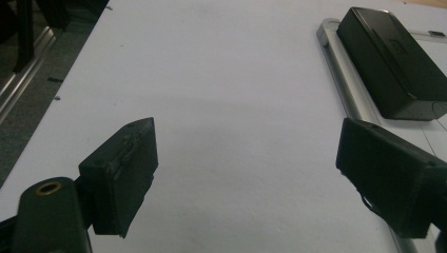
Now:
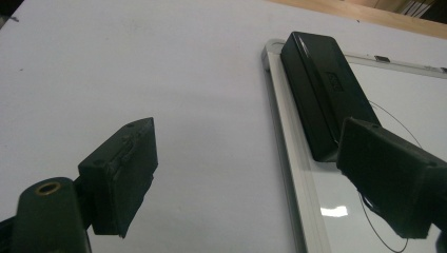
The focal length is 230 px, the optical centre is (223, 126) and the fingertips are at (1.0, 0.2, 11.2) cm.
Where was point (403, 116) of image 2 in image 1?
out of view
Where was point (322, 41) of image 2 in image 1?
[380, 14]
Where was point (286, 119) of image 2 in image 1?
[352, 84]
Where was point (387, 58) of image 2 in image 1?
[441, 33]
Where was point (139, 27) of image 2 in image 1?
[208, 12]
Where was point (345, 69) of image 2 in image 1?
[406, 37]
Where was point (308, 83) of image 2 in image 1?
[372, 49]
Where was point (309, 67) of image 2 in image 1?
[371, 34]
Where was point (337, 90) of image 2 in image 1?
[402, 54]
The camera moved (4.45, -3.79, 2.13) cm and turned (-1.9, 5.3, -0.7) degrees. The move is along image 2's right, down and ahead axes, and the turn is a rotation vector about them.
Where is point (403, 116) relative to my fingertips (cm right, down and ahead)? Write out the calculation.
In image 1: out of view, so can't triangulate
Estimated depth ≈ 24.1 cm
Right of the camera ≈ 19.1 cm
Down from the camera ≈ -1.1 cm
Offset = (right, down, depth) - fingertips = (19.1, -1.1, 24.1) - (1.0, 0.2, 11.2) = (18.1, -1.3, 12.9) cm
Between the fingers? no
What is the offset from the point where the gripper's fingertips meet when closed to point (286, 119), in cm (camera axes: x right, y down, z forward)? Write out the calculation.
In image 1: (352, 84)
Lens distortion: small
Without the rotation = (352, 84) rotated by (1.9, -5.3, 0.7) degrees = (327, 80)
Disparity in x = 327 - 286 = 41 px
Pixels from centre = 327 - 223 = 104 px
Depth = (focal length * move right - pixels from centre * move ahead) / disparity = (230 * 4.45 - 104 * 2.13) / 41 = (1023.5 - 221.52) / 41 = 801.98 / 41 = 19.6 cm
Right of the camera = (x - centre x) * depth / focal length = (286 - 223) * 19.6 / 230 = 5.4 cm
Down from the camera = (y - centre y) * depth / focal length = (119 - 126) * 19.6 / 230 = -0.6 cm
Offset = (right, down, depth) - fingertips = (5.4, -0.6, 19.6) - (1.0, 0.2, 11.2) = (4.4, -0.8, 8.4) cm
Between the fingers? no
